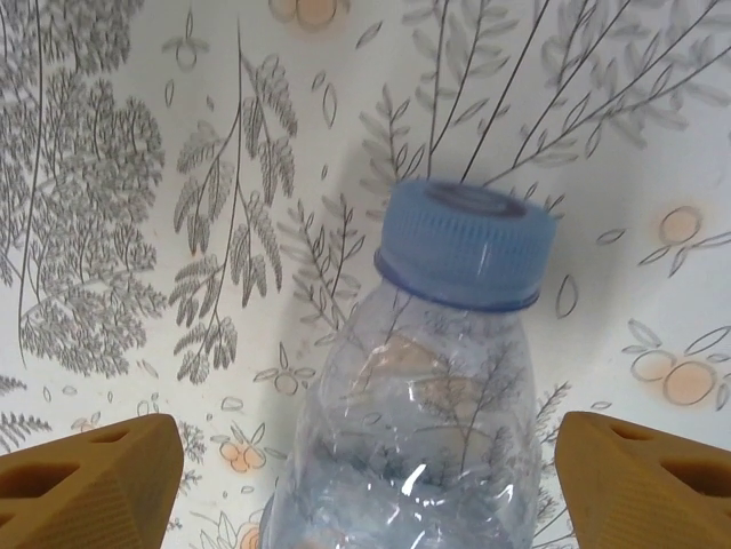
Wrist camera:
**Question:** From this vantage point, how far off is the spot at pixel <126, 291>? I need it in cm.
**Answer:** 14.7 centimetres

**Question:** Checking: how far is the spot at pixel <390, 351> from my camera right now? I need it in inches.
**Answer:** 4.9 inches

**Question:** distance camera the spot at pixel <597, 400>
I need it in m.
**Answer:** 0.122 metres

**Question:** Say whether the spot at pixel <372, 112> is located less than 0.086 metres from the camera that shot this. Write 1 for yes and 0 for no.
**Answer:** 0

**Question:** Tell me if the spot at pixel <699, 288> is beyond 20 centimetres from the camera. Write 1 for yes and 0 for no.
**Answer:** 0

